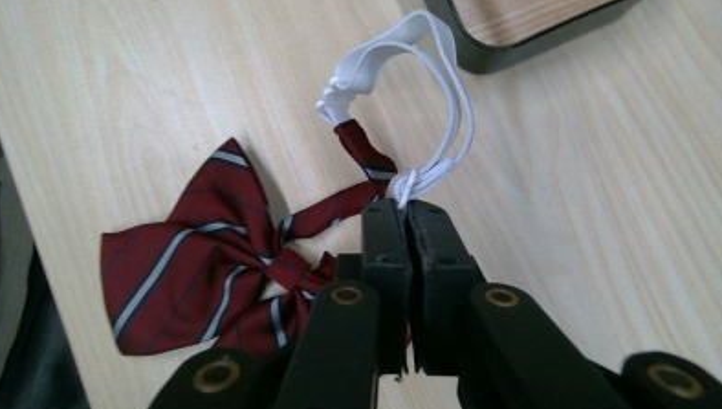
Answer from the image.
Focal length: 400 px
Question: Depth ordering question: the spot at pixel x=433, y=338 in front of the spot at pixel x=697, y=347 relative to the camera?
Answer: Yes.

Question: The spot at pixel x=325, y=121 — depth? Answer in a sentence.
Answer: It's about 198 mm away.

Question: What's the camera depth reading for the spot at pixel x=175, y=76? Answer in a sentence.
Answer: The depth is 202 mm.

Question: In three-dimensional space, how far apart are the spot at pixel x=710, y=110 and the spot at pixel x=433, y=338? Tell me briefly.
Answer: About 203 mm apart.

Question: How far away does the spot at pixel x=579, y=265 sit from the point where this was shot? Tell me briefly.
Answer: About 189 mm.

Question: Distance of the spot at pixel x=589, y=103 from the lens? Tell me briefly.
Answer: 193 mm or so.

